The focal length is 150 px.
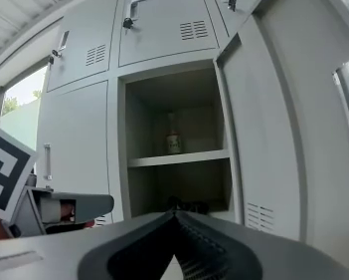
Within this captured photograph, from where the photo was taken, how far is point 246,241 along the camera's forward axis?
6.1cm

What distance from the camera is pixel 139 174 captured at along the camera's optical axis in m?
0.463

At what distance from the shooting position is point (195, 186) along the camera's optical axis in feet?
2.224

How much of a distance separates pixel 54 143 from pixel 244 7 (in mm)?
674

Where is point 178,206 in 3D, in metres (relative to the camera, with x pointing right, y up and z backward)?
(0.012, -0.204, -0.436)

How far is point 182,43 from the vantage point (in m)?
0.337

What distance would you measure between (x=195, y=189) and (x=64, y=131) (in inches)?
22.53

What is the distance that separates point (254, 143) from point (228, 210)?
365 mm

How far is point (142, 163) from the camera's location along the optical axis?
37.8 cm

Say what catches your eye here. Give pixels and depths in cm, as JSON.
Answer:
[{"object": "small bottle", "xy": [173, 144], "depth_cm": 65.0}]

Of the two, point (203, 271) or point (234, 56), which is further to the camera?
point (234, 56)

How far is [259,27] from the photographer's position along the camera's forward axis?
177 millimetres

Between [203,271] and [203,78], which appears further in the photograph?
[203,78]

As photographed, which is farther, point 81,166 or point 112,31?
point 112,31

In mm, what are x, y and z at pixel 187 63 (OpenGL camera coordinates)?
(31, 182, -331)

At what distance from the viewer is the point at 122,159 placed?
34.1 centimetres

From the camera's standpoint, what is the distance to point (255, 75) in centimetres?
20.3

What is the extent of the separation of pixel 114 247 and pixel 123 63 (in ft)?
1.338
